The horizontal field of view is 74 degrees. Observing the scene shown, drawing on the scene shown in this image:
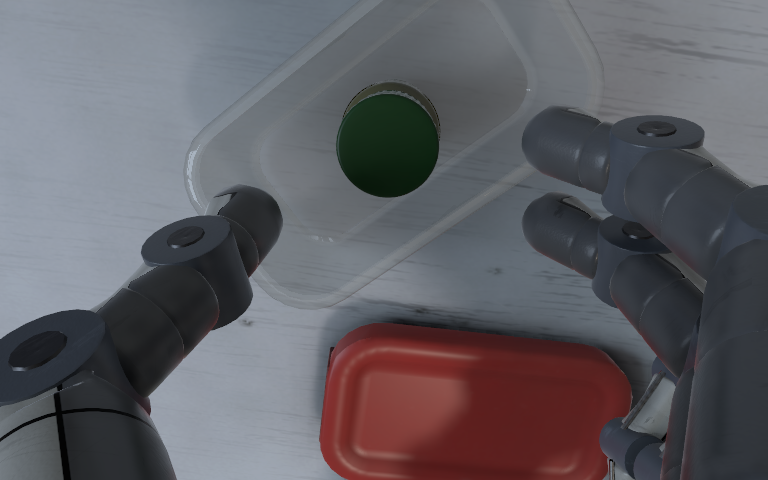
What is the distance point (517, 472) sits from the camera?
0.30 m

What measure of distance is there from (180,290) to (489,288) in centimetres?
20.9

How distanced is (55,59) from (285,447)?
249mm

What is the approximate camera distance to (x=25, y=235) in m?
0.28

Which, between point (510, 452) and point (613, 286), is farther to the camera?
point (510, 452)

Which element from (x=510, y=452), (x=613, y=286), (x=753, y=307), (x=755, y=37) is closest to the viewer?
(x=753, y=307)

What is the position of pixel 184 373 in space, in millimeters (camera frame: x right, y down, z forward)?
(-119, 80, 304)

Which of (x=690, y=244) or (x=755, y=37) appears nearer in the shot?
(x=690, y=244)

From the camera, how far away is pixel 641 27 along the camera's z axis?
0.778 ft

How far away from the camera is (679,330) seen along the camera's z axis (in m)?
0.09

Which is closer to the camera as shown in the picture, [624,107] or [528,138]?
[528,138]

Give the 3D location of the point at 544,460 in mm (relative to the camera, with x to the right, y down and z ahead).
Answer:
(93, 128, 296)

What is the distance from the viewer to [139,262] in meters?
0.28

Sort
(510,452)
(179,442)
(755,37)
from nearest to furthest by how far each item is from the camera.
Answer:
(755,37) < (510,452) < (179,442)

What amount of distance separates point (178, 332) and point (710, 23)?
0.26m

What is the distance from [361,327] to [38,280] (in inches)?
7.29

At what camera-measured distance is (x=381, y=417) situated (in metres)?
0.28

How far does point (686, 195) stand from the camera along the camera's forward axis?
8.1 cm

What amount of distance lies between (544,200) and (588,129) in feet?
0.08

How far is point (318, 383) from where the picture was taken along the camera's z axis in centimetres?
30.3

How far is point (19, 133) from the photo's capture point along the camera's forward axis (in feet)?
0.86

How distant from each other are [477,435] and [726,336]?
0.831 feet

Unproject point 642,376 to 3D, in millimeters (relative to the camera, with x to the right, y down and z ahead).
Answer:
(149, 79, 294)
